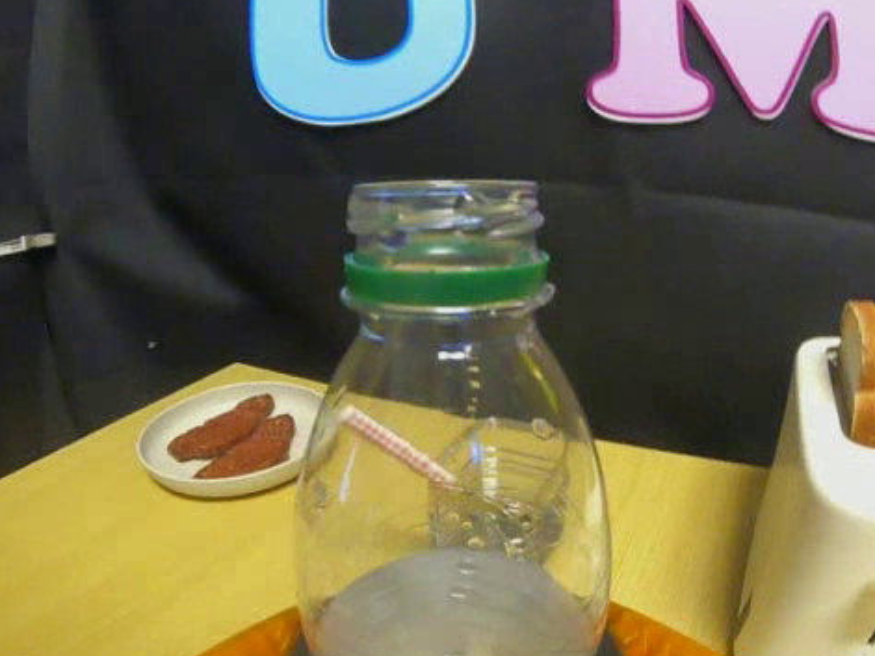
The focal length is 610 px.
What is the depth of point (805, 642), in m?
0.23
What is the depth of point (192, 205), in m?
0.77
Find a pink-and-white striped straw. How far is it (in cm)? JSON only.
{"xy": [357, 419], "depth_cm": 9.1}
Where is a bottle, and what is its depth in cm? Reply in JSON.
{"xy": [448, 489], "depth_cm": 8.7}
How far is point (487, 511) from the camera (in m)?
0.09
